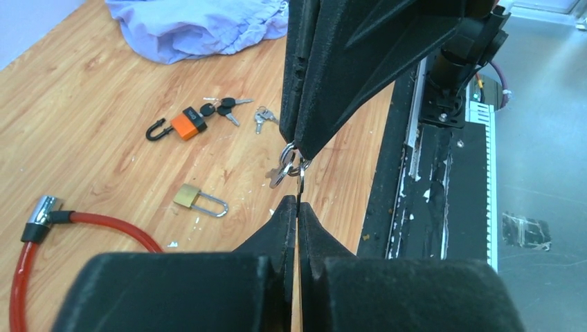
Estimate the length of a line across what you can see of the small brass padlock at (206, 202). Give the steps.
Physical span ~ 7.3 cm
Edge pixels: (178, 192), (228, 210)
Span in pixels = sqrt((228 - 178)**2 + (210 - 192)**2) = 53 px
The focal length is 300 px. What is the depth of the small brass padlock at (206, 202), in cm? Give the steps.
Depth = focal length * physical span / span in pixels = 300 * 7.3 / 53 = 41.3 cm
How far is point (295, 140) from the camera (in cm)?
9.9
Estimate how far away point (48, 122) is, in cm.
48.8
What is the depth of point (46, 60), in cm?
56.6
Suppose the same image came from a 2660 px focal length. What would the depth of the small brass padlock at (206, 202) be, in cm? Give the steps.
Depth = focal length * physical span / span in pixels = 2660 * 7.3 / 53 = 366.4 cm
